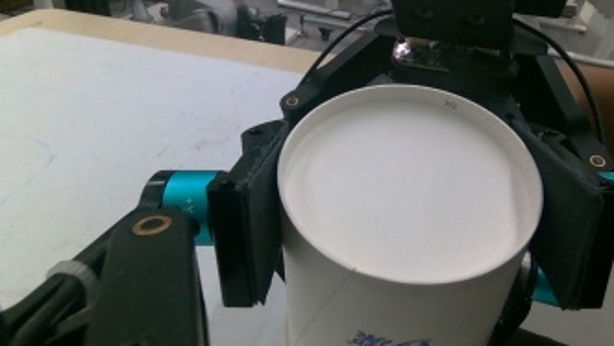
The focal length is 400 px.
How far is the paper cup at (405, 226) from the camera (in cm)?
7.9
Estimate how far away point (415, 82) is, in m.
0.161
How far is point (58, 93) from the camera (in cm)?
36.0
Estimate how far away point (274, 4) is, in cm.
268.9
